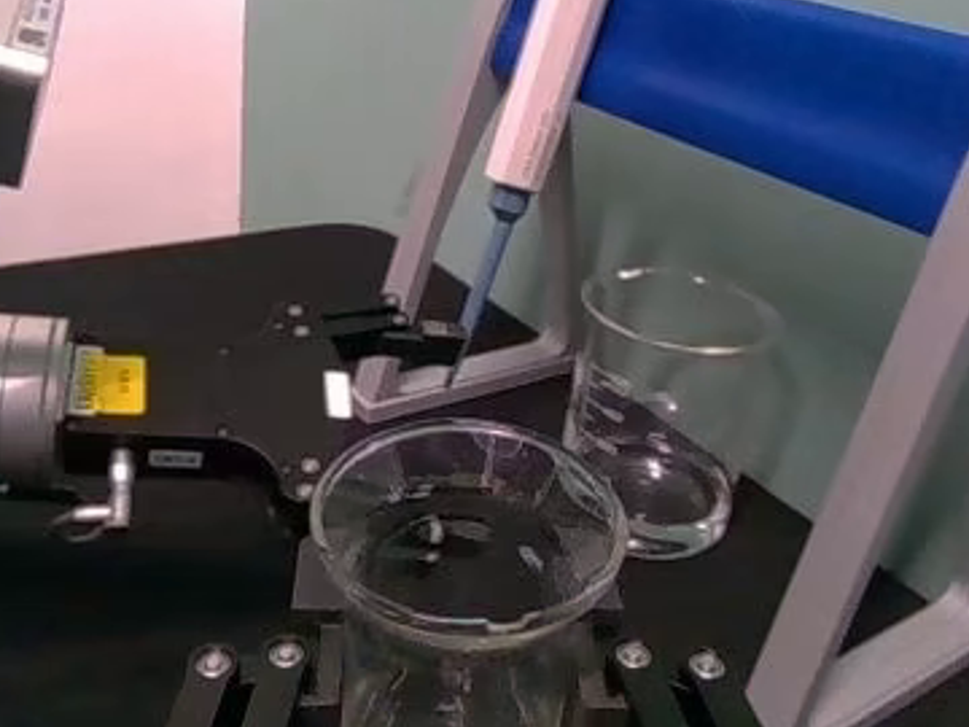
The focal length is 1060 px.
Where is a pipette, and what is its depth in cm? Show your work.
Position in the image: (566, 9)
Endpoints: (502, 107), (563, 128)
Apparent size = √((563 - 502)² + (128 - 107)²) = 65 px
True size ≈ 3.0 cm
Depth = focal length × true size / apparent size = 1060 × 3.0 / 65 = 48.9 cm
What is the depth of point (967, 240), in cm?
34.5
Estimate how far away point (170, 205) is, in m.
1.107
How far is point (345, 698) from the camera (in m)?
0.147
